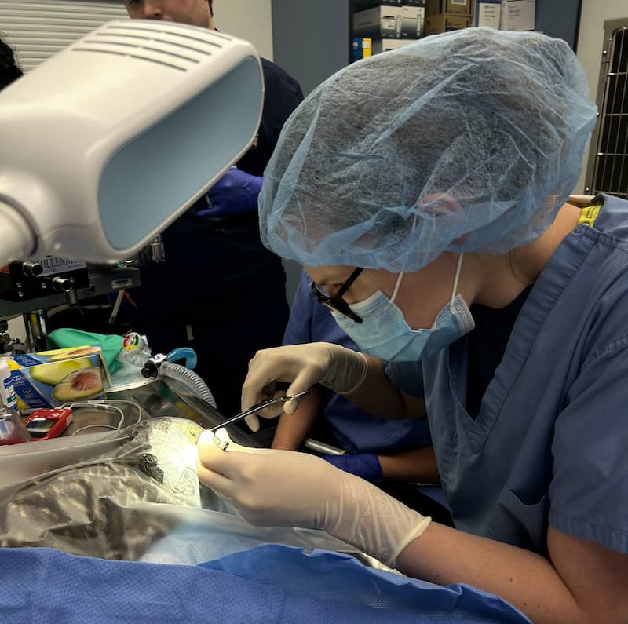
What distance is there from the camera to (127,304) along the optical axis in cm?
275

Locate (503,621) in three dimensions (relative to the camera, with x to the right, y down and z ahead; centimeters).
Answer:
(23, 37, 68)

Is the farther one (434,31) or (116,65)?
(434,31)

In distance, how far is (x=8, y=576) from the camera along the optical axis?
636mm

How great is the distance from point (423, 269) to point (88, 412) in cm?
76

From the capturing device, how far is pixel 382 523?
0.86 meters

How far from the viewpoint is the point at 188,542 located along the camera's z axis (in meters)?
0.79

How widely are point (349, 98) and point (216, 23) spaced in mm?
2855

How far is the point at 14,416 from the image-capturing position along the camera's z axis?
1041 millimetres

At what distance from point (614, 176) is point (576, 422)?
9.07 feet

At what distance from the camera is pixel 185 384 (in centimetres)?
139

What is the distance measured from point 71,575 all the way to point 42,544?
0.12 m

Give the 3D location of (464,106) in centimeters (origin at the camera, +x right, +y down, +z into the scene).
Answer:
(20, -27, 75)

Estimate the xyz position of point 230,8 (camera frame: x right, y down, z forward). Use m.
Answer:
(-0.48, -1.73, 3.27)

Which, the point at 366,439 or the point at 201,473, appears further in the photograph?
the point at 366,439

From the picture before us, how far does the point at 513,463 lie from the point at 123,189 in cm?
80

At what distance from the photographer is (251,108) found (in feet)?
1.56

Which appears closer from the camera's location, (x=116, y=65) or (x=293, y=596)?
(x=116, y=65)

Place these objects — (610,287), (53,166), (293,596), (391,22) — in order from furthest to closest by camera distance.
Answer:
(391,22) → (610,287) → (293,596) → (53,166)

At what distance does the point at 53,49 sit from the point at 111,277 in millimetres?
2451

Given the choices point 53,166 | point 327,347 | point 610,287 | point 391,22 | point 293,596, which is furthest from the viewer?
point 391,22

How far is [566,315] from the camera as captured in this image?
2.82ft

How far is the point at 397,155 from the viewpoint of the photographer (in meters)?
0.76
